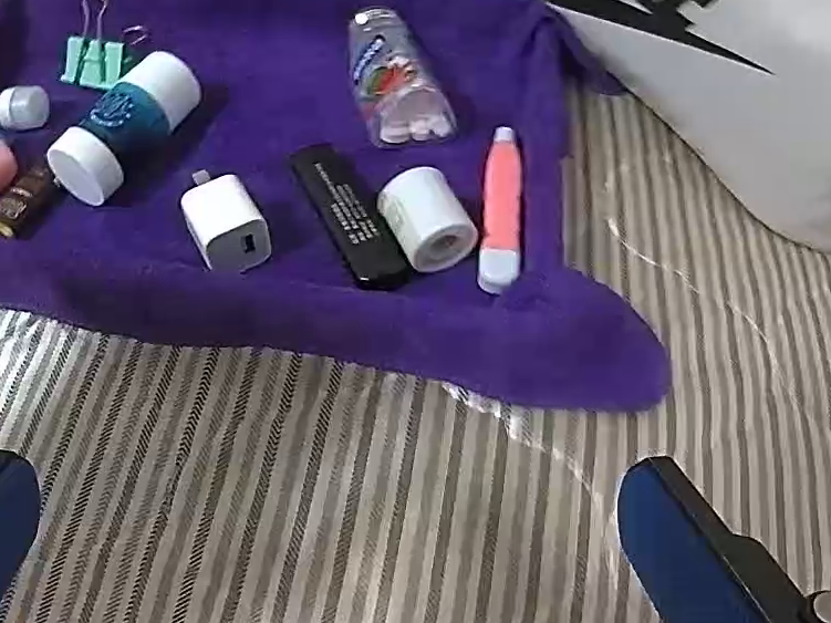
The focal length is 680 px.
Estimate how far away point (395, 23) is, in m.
0.316
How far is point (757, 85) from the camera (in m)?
0.234
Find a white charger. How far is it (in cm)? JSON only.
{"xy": [227, 226], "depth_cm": 25.0}
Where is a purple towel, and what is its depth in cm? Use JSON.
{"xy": [263, 41], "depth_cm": 35.9}
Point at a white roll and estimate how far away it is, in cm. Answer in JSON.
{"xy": [417, 201], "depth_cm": 25.2}
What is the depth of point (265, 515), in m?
0.214
